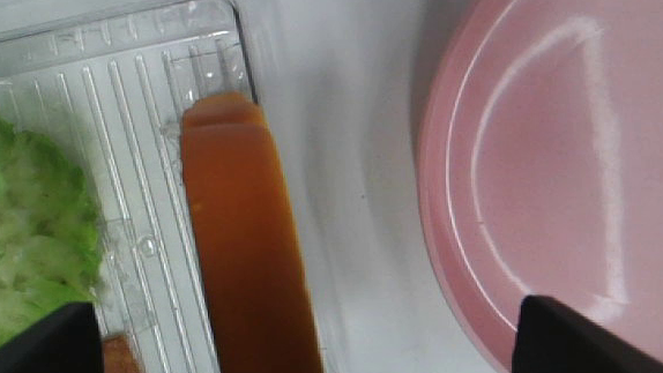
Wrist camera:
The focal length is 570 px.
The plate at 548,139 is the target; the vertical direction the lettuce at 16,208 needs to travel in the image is up.
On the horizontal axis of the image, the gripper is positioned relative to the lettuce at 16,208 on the right.
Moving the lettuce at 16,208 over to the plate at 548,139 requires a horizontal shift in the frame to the right.
